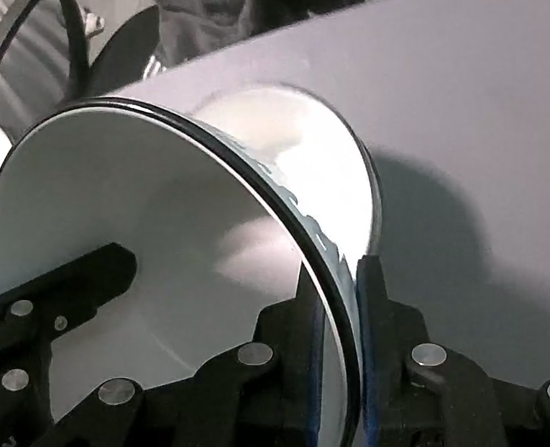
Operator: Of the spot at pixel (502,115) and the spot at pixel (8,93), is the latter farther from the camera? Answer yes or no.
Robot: yes
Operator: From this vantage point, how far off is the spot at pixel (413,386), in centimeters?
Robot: around 7.7 cm
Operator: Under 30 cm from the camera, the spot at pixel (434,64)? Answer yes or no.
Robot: yes
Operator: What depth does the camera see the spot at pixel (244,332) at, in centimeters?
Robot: around 15.6 cm
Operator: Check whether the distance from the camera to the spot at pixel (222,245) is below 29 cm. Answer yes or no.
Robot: yes
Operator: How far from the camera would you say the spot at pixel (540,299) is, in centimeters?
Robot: around 21.2 cm
